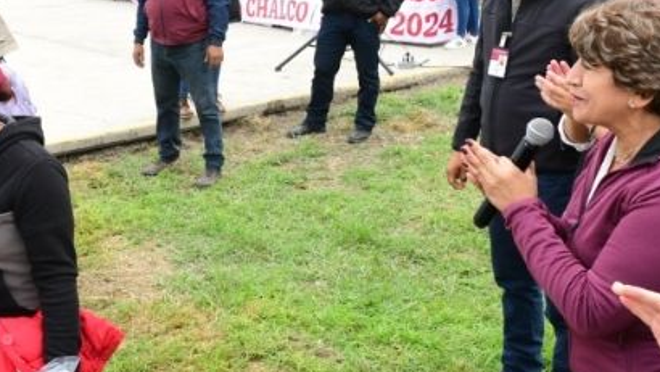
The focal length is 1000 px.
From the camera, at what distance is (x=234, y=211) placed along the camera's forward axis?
673cm

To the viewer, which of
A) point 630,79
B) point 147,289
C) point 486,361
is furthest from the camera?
point 147,289

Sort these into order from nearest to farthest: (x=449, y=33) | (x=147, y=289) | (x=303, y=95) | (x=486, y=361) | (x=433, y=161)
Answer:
1. (x=486, y=361)
2. (x=147, y=289)
3. (x=433, y=161)
4. (x=303, y=95)
5. (x=449, y=33)

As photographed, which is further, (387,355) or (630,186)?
(387,355)

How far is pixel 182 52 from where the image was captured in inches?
289

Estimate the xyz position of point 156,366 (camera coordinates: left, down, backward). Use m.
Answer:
(0.81, 0.85, -4.64)

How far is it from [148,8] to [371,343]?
367 cm

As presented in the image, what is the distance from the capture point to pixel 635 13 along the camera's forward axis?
2451 mm

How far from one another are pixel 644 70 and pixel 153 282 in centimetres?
374

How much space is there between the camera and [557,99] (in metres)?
3.13

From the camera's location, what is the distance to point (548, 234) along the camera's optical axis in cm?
259

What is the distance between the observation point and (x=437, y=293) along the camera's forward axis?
544 centimetres

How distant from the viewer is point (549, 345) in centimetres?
484

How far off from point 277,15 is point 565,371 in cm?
1060

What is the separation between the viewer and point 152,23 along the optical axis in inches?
292

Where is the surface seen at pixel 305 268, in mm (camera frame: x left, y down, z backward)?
(151, 474, -5789)

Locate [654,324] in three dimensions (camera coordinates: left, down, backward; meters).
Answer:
(-0.61, 0.26, -2.00)

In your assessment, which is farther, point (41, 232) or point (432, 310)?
point (432, 310)

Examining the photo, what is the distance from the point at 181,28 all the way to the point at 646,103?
5.23m

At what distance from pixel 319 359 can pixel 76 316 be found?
2.26m

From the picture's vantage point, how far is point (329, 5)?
27.0ft

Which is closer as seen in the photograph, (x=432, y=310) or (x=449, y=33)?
(x=432, y=310)

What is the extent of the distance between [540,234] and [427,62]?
909cm
